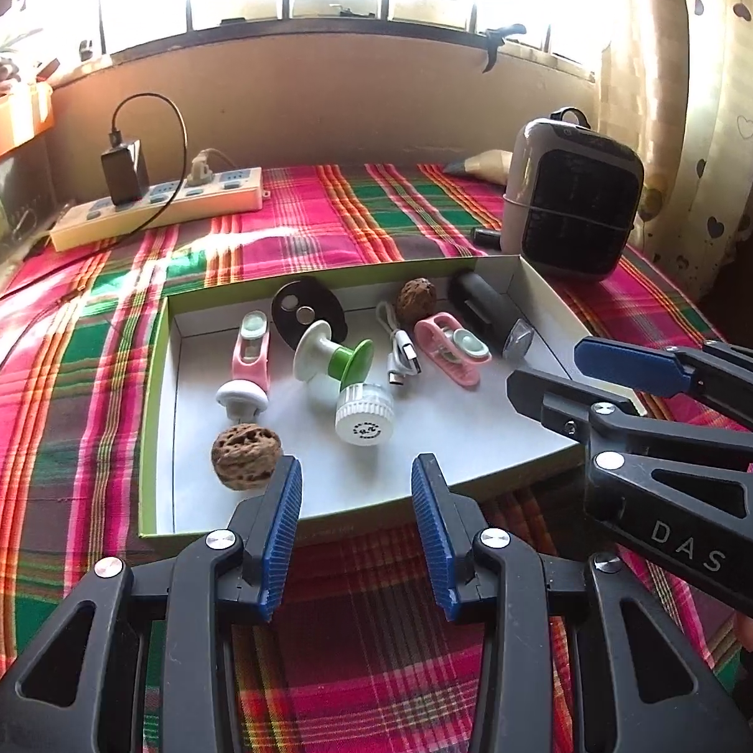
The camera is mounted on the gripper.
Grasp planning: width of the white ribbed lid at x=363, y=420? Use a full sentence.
Side to side, the width of the white ribbed lid at x=363, y=420 is about 2.6 centimetres.
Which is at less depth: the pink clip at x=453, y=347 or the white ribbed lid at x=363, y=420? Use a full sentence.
Of the pink clip at x=453, y=347 and the white ribbed lid at x=363, y=420, the camera is closer to the white ribbed lid.
